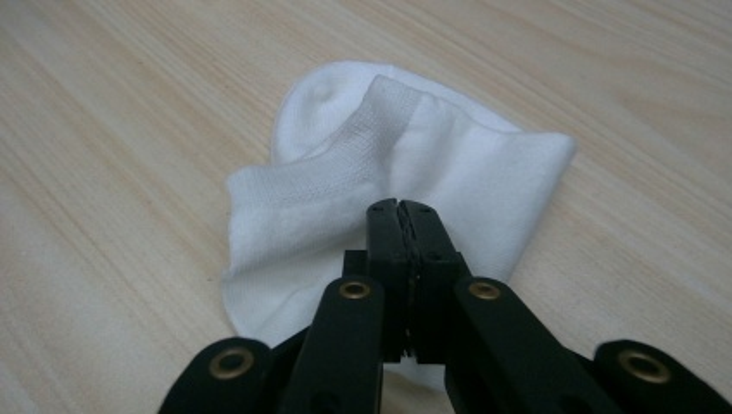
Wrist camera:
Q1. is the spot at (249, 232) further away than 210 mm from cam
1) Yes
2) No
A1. 2)

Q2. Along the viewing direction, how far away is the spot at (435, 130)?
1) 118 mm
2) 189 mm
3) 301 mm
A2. 1)

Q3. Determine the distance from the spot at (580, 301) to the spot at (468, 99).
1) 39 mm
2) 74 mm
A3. 2)

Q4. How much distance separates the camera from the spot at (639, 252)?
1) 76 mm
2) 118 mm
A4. 2)

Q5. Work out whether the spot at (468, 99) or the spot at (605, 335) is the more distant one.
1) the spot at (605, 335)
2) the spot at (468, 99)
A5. 2)

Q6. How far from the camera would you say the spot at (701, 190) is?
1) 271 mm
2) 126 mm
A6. 2)

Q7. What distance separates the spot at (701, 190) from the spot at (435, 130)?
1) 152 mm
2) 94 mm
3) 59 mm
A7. 2)

